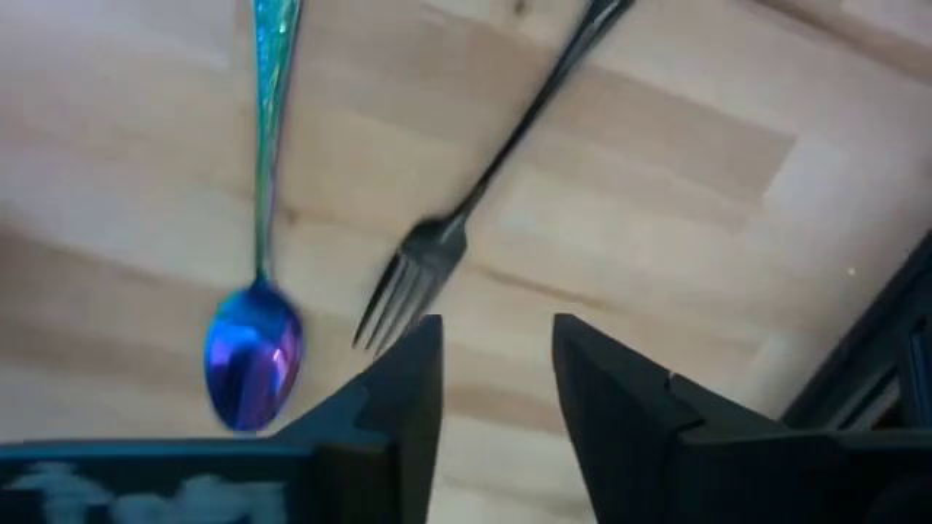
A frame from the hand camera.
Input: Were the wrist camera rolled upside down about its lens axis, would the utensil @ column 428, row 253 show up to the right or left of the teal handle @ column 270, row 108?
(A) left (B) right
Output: (A)
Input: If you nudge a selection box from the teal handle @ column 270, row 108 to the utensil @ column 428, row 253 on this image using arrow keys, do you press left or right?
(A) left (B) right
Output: (B)
